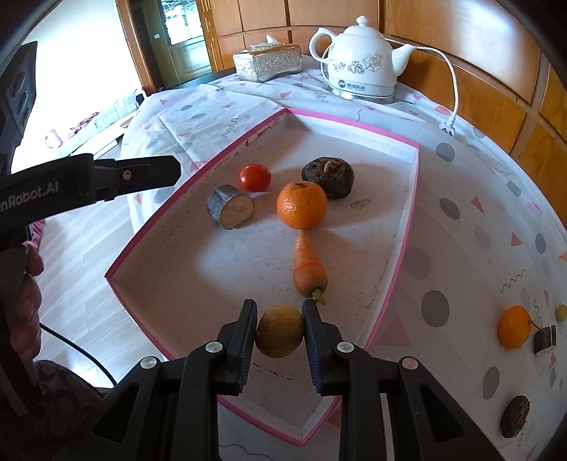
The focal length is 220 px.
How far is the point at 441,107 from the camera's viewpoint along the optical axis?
284mm

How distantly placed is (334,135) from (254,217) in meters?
0.165

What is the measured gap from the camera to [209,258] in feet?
0.560

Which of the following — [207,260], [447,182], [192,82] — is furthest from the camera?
[192,82]

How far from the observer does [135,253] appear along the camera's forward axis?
0.157m

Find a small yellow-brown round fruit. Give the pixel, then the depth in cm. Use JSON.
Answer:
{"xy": [279, 336], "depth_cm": 9.8}

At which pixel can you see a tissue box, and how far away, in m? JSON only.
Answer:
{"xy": [268, 61], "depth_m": 0.420}

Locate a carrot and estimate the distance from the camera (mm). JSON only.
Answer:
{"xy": [308, 267], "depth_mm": 137}

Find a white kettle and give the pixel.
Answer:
[361, 60]

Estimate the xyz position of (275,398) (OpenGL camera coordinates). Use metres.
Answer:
(-0.002, -0.094, -0.113)

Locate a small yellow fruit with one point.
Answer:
(560, 312)

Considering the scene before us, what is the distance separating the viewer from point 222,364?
0.070 metres

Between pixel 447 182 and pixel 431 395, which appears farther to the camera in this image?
pixel 447 182

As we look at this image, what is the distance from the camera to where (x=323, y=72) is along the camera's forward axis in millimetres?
399

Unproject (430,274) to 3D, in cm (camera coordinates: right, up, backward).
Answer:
(12.6, -2.2, -14.8)

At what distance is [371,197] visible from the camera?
19.2 cm

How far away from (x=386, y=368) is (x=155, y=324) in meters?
0.158

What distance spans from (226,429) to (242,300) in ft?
0.314

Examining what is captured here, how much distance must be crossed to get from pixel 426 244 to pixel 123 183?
0.223m

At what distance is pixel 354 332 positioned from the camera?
0.130 m

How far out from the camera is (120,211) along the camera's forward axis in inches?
39.92

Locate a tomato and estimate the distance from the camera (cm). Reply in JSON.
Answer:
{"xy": [254, 177], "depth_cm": 18.9}
